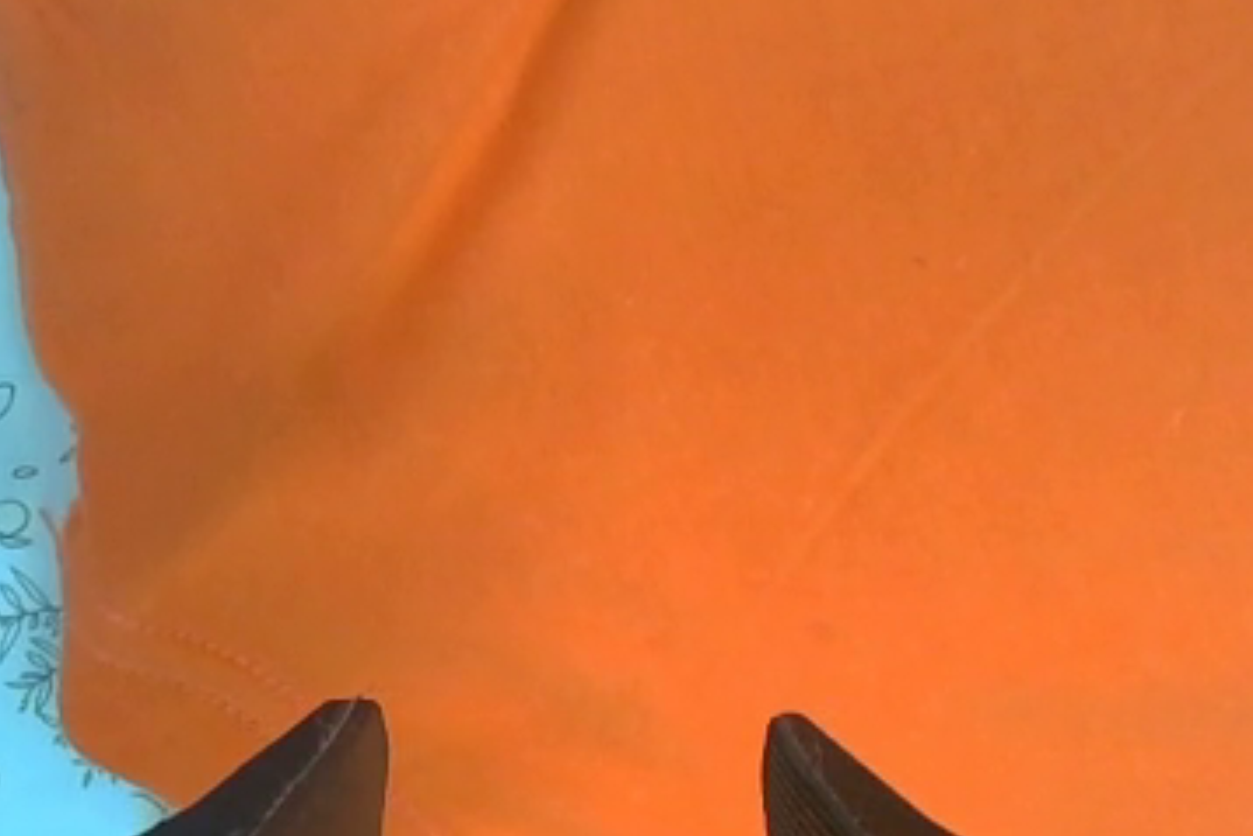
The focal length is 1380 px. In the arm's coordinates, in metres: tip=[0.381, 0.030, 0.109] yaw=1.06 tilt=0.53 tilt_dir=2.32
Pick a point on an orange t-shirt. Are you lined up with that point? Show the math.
Orange t-shirt: at (1016, 250)
Where the gripper would land: (474, 481)
Gap right in the image ~ 0.094 m
Gap up in the image ~ 0.037 m
Image right, in the arm's axes = (cos(yaw), sin(yaw)) = (cos(1.06), sin(1.06)) = (0.489, 0.872)
Image up, in the arm's axes = (-sin(yaw), cos(yaw)) = (-0.872, 0.489)
Move = gap right * image right + gap up * image up = 0.094 * (0.489, 0.872) + 0.037 * (-0.872, 0.489) = (0.014, 0.100) m
Goal = tip + move = (0.381, 0.030) + (0.014, 0.100) = (0.395, 0.130) m
Length of the move = sqrt(0.014**2 + 0.100**2) = 0.101 m
Lined up (within 0.02 m)? 0.101 >= 0.02, so no
